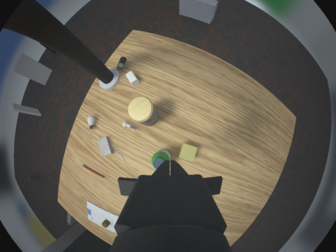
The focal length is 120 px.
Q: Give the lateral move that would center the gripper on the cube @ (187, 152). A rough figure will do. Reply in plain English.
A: Best guess: 5 cm right.
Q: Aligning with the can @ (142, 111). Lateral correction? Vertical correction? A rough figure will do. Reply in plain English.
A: Shift 6 cm left and 8 cm up.
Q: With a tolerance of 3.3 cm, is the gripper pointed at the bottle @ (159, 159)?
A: No
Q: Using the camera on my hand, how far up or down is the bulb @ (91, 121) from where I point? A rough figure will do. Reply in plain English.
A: Should be 5 cm up.
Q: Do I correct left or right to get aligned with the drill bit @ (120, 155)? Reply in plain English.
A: My answer: left.
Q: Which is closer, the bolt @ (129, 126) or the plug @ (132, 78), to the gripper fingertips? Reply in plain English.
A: The bolt is nearest.
